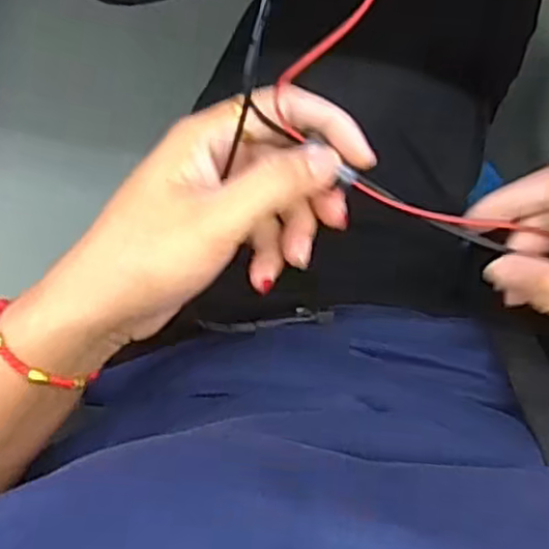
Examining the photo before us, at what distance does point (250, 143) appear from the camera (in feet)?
1.04

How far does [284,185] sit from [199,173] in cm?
3.7

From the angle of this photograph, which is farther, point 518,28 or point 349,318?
point 518,28

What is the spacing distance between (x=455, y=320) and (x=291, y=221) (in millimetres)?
125

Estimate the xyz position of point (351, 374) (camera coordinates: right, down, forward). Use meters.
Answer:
(0.038, 0.048, 0.355)

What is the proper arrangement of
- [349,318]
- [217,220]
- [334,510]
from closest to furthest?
[334,510], [217,220], [349,318]

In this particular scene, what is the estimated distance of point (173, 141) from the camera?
0.30m

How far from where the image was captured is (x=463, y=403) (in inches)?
14.47

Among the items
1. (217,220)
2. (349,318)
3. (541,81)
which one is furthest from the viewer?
(541,81)

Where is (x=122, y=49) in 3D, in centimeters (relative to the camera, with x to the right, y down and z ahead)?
(-20.1, -30.0, 95.2)

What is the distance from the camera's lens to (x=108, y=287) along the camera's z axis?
0.959ft

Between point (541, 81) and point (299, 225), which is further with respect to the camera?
point (541, 81)

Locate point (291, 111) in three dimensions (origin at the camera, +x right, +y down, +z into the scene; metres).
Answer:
(0.007, -0.070, 0.306)

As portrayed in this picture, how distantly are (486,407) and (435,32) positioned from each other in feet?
0.73

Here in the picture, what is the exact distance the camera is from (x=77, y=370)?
322 millimetres

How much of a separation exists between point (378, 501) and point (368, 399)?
11.1 cm

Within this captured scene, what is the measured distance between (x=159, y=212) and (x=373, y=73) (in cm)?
17.9

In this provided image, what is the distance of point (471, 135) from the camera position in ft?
1.39

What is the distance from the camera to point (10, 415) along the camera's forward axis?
31.5 centimetres

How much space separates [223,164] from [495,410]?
0.19 m

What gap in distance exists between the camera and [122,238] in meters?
0.29

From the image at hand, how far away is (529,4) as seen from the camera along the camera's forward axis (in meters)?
0.46

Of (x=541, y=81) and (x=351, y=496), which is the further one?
(x=541, y=81)
